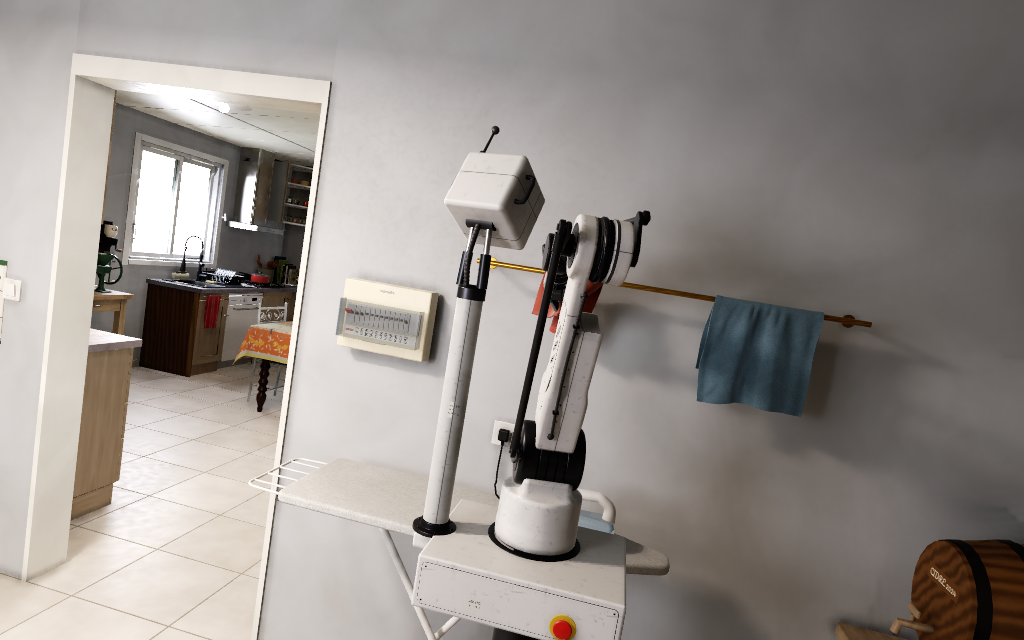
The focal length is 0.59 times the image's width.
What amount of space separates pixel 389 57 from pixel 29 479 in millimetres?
2260

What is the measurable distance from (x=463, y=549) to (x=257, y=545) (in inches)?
95.63

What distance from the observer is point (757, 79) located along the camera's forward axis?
1.877 meters

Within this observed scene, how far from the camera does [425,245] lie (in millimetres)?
2123

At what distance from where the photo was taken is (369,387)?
219.4 centimetres

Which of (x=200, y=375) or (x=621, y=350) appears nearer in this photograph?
(x=621, y=350)

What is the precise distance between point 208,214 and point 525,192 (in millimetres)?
6833

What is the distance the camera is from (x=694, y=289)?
1947 mm

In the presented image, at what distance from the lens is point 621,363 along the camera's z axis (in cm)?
200.6

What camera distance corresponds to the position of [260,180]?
723.0cm

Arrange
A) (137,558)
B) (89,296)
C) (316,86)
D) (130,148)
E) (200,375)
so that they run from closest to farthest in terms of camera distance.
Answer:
(316,86) < (89,296) < (137,558) < (130,148) < (200,375)

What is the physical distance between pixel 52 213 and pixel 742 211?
2.609m

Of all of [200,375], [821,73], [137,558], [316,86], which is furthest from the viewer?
[200,375]

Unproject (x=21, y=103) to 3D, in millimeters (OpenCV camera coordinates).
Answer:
(-1960, -865, 2438)

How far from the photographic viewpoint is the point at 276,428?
16.472 ft

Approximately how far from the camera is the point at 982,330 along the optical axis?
1.787m

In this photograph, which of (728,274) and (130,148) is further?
(130,148)

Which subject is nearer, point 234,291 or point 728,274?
point 728,274

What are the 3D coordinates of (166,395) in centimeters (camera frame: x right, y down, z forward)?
(-307.4, 67.2, 542.9)

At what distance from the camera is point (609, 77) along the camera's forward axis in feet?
6.454

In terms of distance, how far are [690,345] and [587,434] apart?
17.61 inches

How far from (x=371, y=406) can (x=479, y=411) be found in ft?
1.317

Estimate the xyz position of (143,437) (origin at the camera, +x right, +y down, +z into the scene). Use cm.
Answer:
(-262.8, 83.8, 435.2)
